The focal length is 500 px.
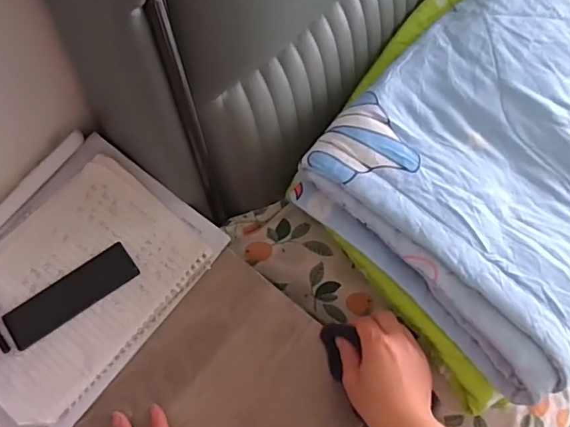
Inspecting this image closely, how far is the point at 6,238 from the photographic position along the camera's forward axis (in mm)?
489

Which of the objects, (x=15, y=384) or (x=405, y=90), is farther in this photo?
(x=405, y=90)

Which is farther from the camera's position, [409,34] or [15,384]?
[409,34]

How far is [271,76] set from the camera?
484 millimetres

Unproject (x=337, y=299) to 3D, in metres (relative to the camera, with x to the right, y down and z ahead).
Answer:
(0.056, 0.098, 0.582)

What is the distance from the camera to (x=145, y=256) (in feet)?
1.66

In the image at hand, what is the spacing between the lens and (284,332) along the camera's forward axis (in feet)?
1.67

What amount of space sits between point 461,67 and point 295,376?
348mm

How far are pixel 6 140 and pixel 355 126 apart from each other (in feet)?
1.15

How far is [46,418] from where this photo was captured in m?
0.43

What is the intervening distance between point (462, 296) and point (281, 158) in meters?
0.22

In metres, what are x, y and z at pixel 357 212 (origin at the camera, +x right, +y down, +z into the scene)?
(0.065, -0.001, 0.485)

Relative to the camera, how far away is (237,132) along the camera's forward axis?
0.49 m

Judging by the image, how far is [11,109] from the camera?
1.537 feet

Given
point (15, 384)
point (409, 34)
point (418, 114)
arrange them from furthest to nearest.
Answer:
1. point (409, 34)
2. point (418, 114)
3. point (15, 384)

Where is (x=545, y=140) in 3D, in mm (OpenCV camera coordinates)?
(249, -71, 537)

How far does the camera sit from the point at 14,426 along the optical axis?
1.390 ft

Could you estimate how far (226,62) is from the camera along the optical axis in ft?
1.51

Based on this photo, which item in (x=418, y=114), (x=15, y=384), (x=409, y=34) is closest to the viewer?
(x=15, y=384)

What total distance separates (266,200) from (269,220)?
0.03 meters

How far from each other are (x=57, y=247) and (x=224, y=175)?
0.20 m

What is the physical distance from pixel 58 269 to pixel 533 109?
50.2 cm

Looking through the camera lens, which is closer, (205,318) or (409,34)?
(205,318)
